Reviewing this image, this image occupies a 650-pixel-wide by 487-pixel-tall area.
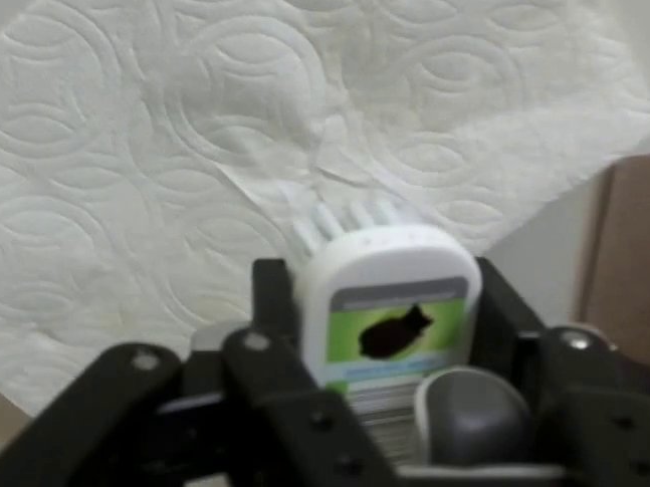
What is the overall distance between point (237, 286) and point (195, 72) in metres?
0.084

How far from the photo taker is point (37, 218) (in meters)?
0.269

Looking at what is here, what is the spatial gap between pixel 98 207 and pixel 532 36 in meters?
0.168

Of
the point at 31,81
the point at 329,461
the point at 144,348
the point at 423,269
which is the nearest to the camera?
the point at 329,461

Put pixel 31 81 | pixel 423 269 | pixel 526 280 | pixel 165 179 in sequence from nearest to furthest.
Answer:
pixel 423 269
pixel 31 81
pixel 165 179
pixel 526 280

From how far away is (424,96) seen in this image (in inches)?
10.69

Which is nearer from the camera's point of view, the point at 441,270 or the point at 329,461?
the point at 329,461

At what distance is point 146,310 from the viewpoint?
29.2 cm

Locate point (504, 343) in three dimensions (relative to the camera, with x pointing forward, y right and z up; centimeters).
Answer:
(14.2, 3.3, -1.9)

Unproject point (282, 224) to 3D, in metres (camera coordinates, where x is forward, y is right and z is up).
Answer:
(0.278, -0.016, 0.007)

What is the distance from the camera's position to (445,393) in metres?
0.139

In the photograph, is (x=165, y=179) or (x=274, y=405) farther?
(x=165, y=179)

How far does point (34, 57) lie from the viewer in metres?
0.242

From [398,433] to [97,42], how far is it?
164 mm

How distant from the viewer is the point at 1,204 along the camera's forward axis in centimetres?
26.4

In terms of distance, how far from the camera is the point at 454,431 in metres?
0.134

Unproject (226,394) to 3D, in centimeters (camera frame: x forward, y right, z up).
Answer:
(11.8, -1.6, -2.4)

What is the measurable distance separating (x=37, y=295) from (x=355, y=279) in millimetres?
178

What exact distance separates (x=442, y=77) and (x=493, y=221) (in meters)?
0.059

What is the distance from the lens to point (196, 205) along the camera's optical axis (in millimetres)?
275

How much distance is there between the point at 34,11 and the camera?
23.5cm

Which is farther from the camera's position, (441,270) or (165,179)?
(165,179)

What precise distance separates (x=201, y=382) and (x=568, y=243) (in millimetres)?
242
